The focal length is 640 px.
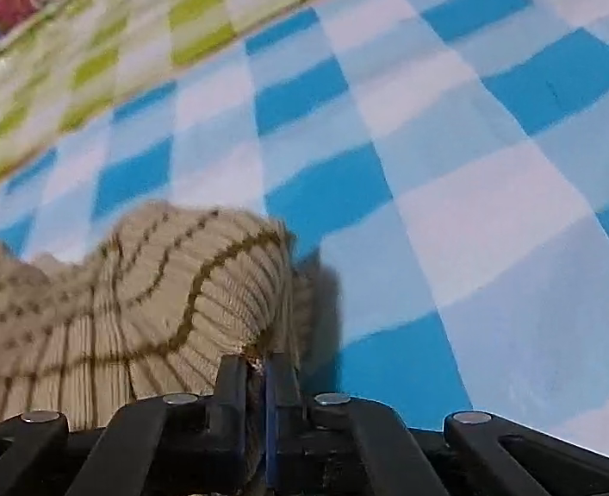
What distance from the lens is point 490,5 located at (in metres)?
0.330

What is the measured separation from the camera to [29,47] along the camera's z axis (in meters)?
0.893

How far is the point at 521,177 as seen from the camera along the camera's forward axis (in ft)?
0.697

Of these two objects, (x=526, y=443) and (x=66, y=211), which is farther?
(x=66, y=211)

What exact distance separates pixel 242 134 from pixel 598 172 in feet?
0.688

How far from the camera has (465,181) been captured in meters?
0.226

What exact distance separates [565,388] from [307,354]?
0.083 meters

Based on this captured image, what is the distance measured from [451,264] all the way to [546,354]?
0.161ft

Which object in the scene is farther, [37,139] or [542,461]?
[37,139]

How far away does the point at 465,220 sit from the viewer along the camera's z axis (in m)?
0.211

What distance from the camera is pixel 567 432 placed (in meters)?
0.143

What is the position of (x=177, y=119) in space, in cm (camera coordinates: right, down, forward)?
(-8.2, -8.3, 40.5)

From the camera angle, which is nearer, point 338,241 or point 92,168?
point 338,241

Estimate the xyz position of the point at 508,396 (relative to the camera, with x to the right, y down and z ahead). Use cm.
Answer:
(5.3, 3.9, 15.8)

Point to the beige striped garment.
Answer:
[121,318]

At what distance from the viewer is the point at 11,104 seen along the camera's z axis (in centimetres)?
66.7

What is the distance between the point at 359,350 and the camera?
19.5 centimetres

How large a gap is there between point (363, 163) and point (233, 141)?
105 millimetres
